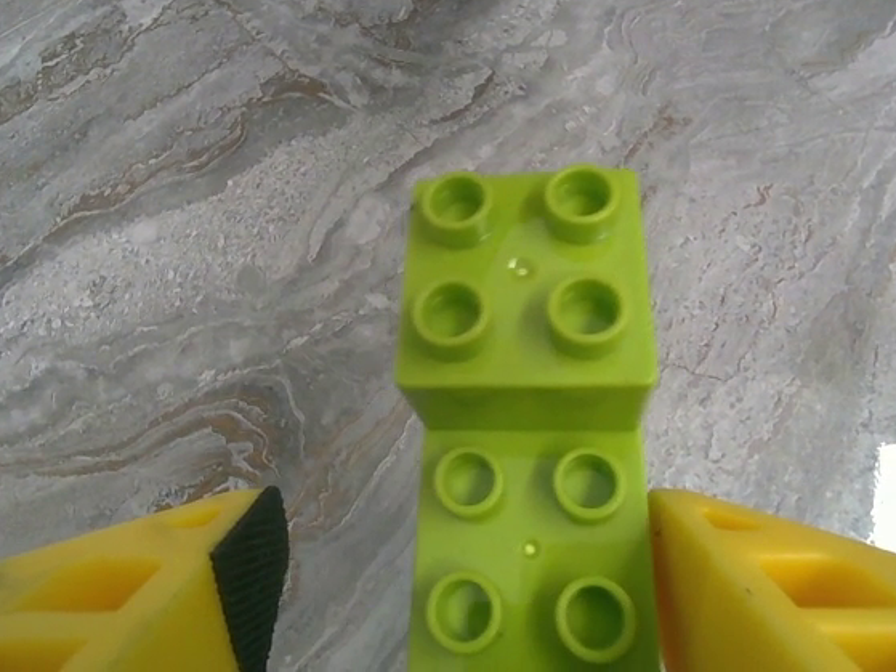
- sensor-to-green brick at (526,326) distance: 3.1in
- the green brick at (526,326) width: 1.2in
